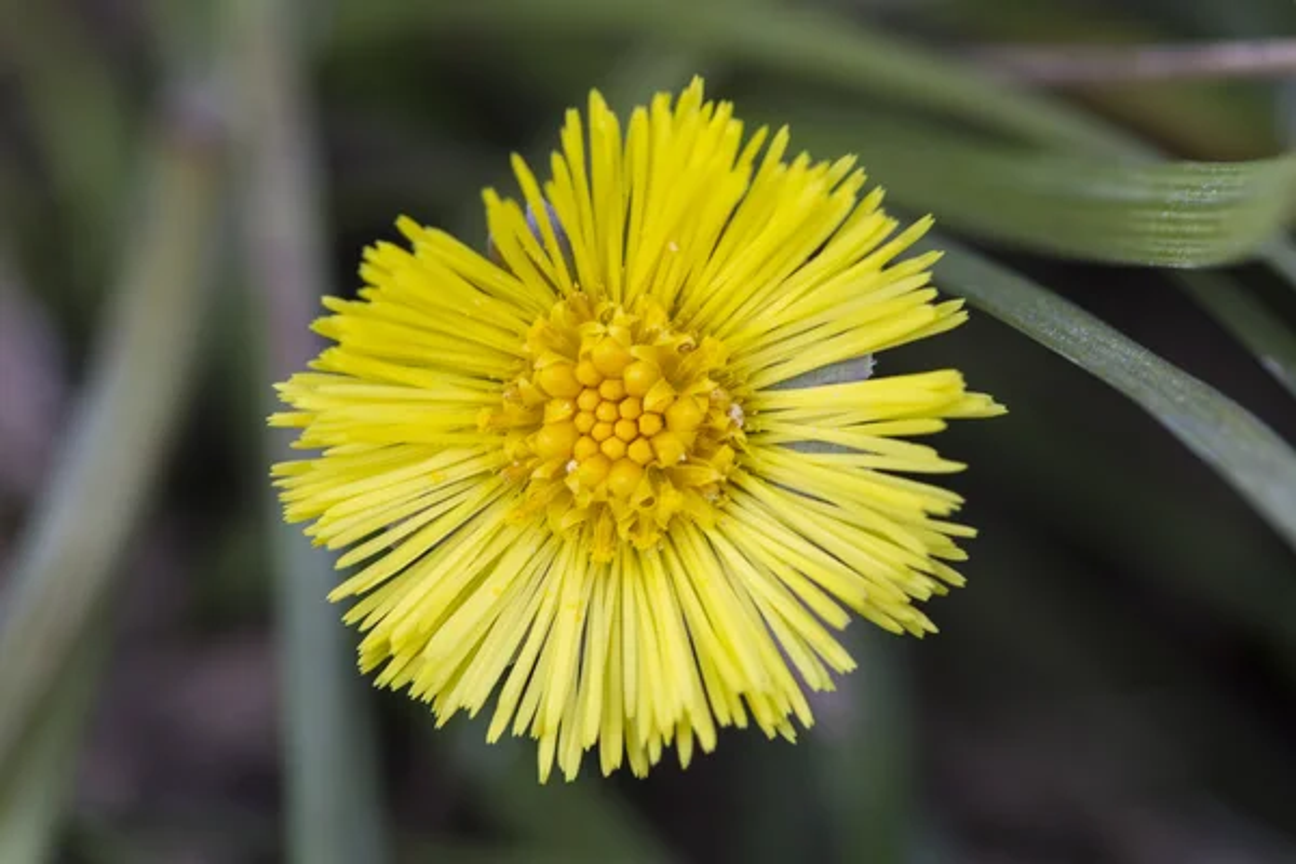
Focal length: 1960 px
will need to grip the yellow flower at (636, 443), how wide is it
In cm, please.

2.4 cm

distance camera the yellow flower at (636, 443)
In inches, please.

2.7 in

